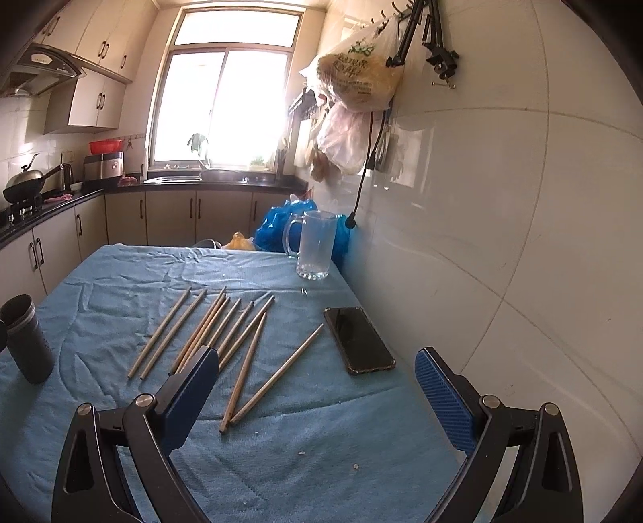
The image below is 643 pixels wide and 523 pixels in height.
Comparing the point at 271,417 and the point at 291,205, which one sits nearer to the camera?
the point at 271,417

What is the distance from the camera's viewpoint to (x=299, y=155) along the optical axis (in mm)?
1623

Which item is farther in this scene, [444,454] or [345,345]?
[345,345]

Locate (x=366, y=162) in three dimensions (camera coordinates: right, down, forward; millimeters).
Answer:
(152, -354, 692)

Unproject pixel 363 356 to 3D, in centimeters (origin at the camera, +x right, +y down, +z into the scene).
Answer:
(7.1, 12.1, 36.2)

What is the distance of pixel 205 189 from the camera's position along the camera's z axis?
4.488ft

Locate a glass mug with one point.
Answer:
[314, 244]

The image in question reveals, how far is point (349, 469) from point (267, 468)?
0.276ft

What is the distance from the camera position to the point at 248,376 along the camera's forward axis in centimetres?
29.9

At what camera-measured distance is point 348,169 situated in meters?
0.720

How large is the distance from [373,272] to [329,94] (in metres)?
0.549

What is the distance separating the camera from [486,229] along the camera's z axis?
12.77 inches

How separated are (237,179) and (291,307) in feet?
4.633

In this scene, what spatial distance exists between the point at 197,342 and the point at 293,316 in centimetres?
17.8

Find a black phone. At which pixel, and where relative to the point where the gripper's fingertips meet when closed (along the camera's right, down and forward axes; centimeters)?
(359, 340), offset (6.9, 6.8, 26.6)

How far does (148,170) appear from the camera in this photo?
159.0cm

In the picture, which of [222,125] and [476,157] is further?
[222,125]

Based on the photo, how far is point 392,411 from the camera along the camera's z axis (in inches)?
10.91

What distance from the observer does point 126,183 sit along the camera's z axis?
1.237 metres
